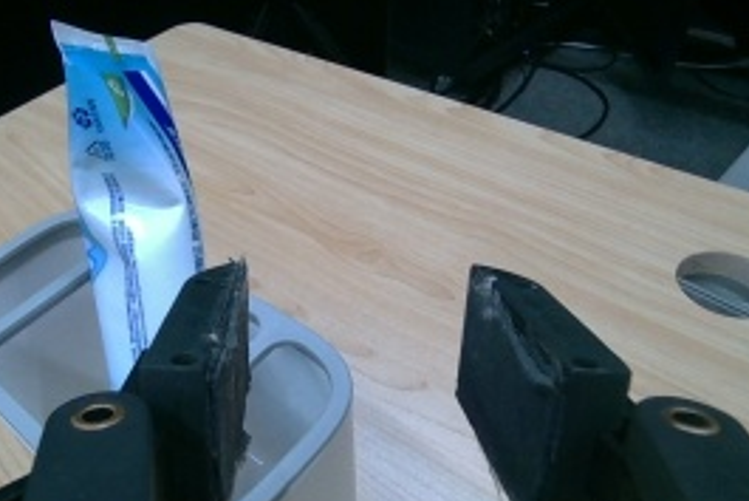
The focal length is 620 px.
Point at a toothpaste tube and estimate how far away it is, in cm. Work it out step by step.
Position in the image: (131, 182)
Edges: (76, 207), (190, 186)
Span in the image = √((190 - 76)² + (207 - 186)²) = 116 px
Real span ≈ 3.7 cm
Distance = focal length · real span / span in the image = 620 · 3.7 / 116 = 19.8 cm
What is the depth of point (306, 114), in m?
0.482
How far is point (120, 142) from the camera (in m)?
0.176
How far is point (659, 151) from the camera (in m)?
1.421
